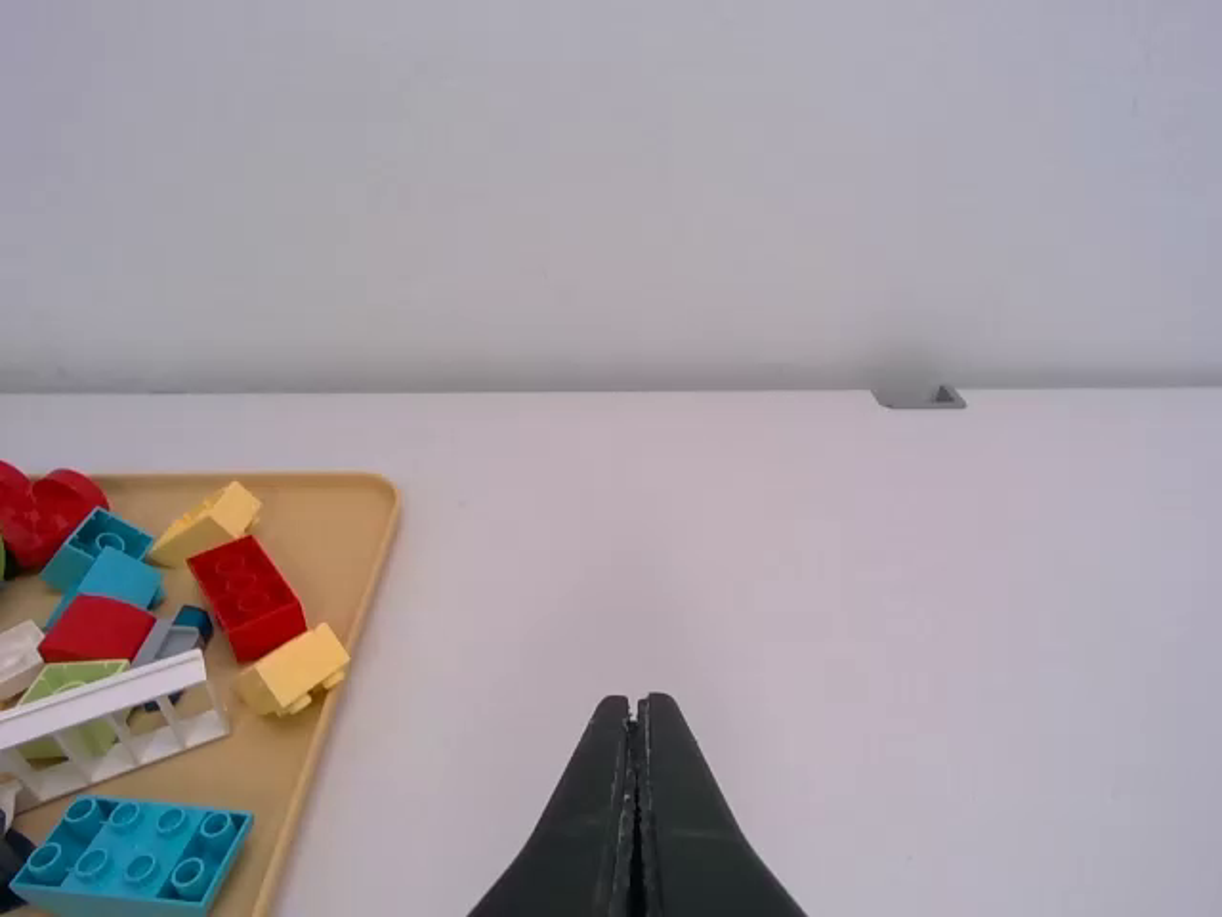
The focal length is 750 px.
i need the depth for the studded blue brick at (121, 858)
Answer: It's about 24 centimetres away.
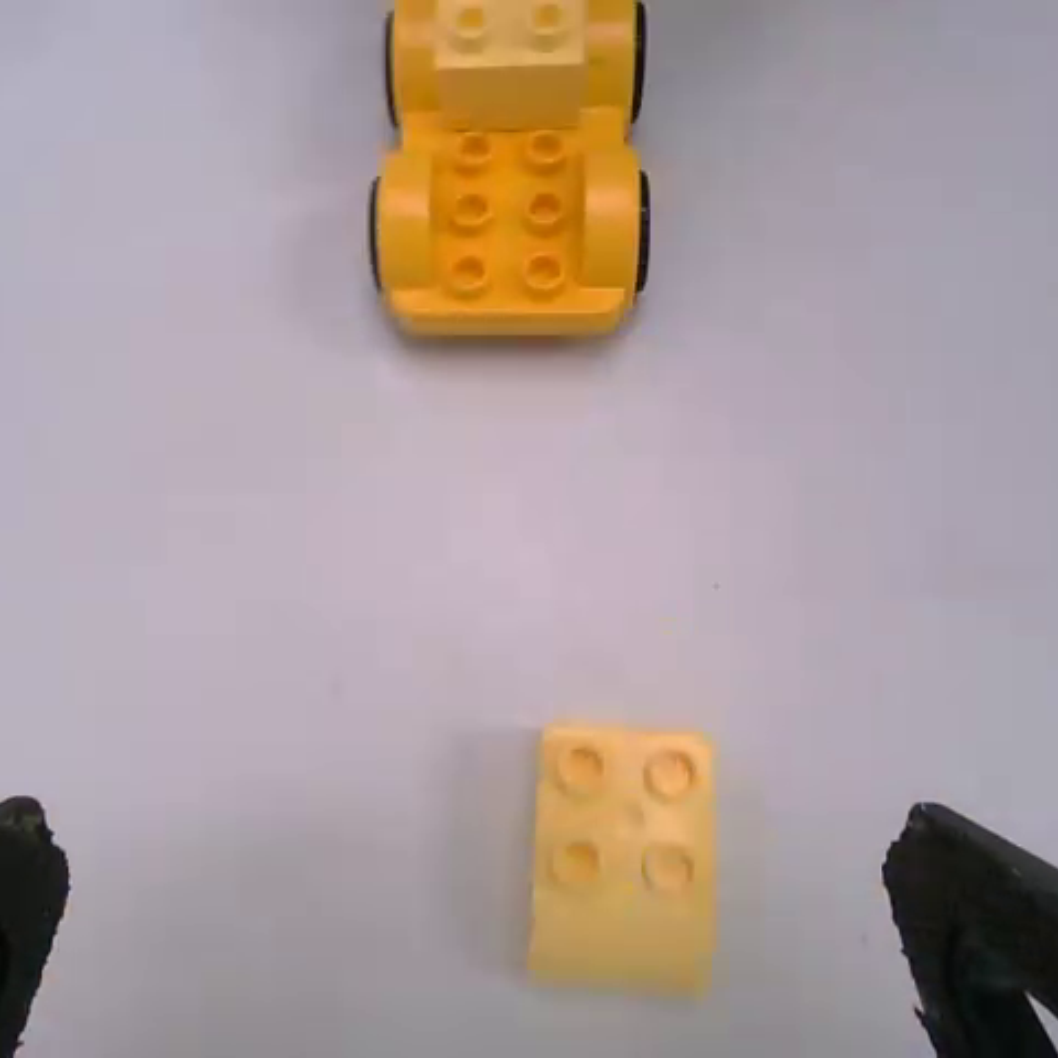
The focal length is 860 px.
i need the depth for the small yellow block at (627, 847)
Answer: It's about 15 centimetres away.
